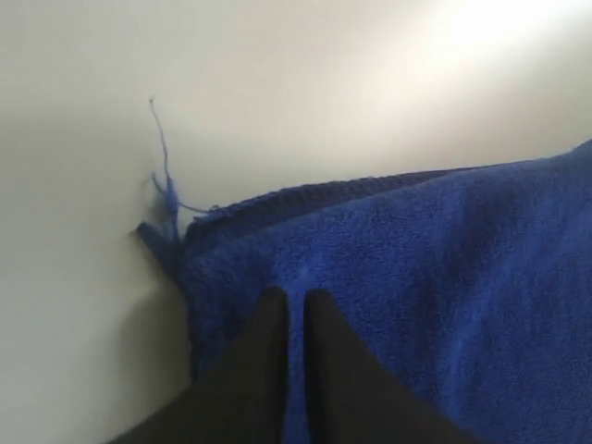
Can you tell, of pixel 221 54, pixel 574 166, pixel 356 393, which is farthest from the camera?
pixel 574 166

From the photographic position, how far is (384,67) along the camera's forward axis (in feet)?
0.654

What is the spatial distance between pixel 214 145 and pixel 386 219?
0.069 meters

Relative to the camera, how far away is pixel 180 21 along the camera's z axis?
0.546ft

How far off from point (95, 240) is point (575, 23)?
282 mm

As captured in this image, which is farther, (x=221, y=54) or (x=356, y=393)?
(x=221, y=54)

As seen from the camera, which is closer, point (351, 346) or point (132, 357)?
point (351, 346)

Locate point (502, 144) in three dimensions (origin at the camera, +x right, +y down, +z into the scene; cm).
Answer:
(9.7, -2.7, 21.5)

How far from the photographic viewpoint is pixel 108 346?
129 millimetres

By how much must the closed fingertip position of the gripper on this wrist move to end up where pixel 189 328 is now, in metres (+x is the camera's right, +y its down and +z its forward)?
(-0.031, 0.006, 0.016)

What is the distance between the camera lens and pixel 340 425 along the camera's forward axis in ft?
0.205

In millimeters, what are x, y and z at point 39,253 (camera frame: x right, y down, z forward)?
(-72, 14, 129)

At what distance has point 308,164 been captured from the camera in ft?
0.563

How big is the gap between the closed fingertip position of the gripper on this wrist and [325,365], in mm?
40

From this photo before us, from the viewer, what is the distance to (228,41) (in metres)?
0.172

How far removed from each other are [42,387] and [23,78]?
0.090 meters

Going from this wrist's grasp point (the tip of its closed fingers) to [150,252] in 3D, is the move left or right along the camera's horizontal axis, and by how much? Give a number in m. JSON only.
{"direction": "left", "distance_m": 0.044}

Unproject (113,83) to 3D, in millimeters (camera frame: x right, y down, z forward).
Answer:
(-60, -39, 151)

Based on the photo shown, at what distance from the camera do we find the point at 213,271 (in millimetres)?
138

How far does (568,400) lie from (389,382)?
155mm

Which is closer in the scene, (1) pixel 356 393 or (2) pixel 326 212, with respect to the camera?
(1) pixel 356 393

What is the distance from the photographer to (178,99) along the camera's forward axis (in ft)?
0.518

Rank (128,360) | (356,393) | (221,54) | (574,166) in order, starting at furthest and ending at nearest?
1. (574,166)
2. (221,54)
3. (128,360)
4. (356,393)

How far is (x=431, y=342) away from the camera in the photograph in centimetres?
16.5

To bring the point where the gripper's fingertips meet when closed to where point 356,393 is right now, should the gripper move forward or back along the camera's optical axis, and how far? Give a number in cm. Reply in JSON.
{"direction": "back", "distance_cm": 4.8}

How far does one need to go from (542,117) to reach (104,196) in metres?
0.208

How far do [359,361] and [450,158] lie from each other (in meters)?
0.139
